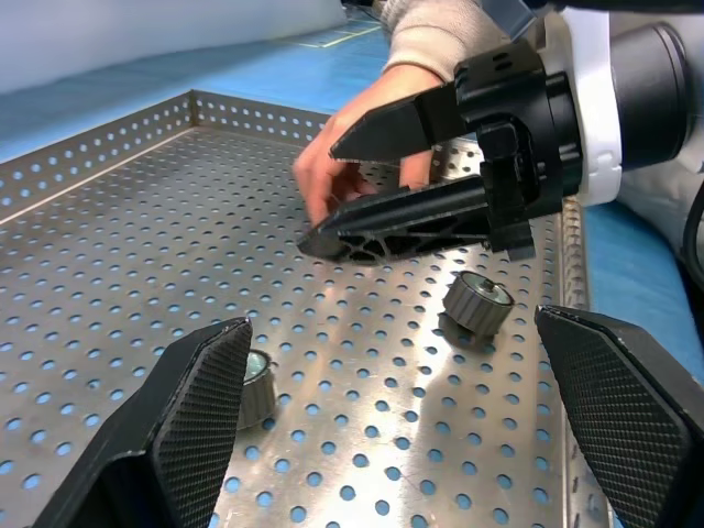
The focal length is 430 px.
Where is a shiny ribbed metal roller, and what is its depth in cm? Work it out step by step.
Position in the image: (477, 303)
Endpoints: (450, 287), (504, 319)
Span in the image = √((504 − 450)² + (319 − 287)²) = 63 px
Physical span ≈ 3.4 cm
Depth = focal length × physical span ÷ span in the image = 430 × 3.4 ÷ 63 = 23.2 cm
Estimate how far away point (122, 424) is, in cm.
6.4
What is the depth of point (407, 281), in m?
0.29
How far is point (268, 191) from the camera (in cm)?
36.8
